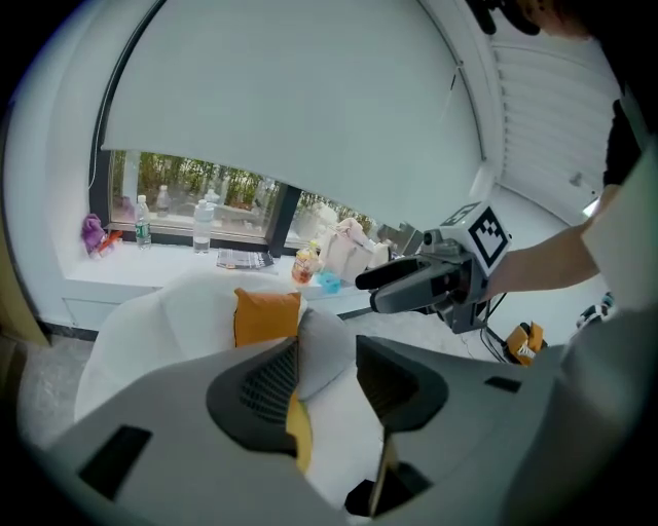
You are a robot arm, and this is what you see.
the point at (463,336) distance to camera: 1.726 m
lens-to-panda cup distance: not in frame
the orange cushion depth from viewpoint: 0.386 m
